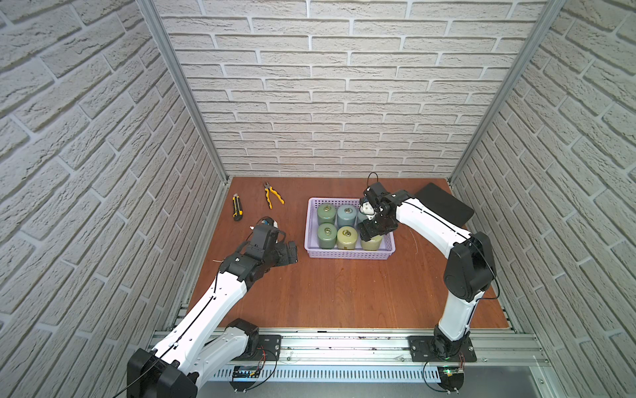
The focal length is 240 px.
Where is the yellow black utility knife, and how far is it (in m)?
(238, 214), 1.068 m
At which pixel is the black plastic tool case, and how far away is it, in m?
(447, 202), 1.071 m
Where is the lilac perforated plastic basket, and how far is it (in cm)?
(333, 232), 92.9 cm
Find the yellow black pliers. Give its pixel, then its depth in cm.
(268, 188), 116.3 cm
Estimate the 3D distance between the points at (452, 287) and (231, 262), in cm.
50.0
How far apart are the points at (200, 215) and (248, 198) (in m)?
0.214
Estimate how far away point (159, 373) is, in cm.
43.4
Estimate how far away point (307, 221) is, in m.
0.967
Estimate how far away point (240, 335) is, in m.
0.630
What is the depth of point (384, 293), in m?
0.873
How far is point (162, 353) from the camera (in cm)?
40.0
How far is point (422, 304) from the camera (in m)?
0.848
